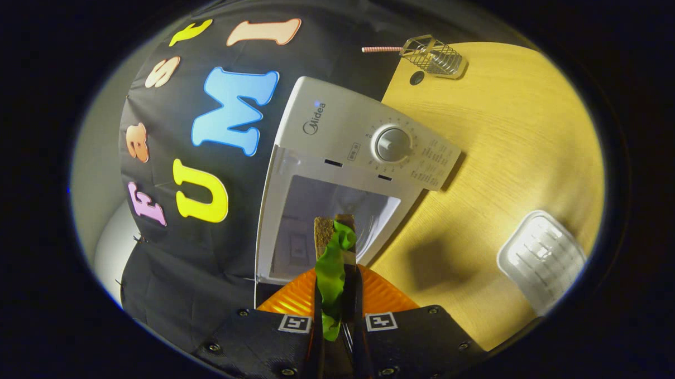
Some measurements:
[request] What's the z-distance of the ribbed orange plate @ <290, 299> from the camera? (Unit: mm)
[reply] Approx. 80 millimeters.
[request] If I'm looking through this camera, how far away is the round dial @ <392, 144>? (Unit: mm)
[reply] Approx. 181 millimeters.
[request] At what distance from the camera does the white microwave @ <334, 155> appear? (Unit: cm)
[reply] Approx. 18.2 centimeters.
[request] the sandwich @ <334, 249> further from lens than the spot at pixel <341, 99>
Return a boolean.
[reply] False
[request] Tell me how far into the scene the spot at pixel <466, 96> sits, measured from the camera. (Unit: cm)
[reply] Approx. 22.9 centimeters.
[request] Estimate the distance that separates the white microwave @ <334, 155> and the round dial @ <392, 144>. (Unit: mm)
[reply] Approx. 63 millimeters.
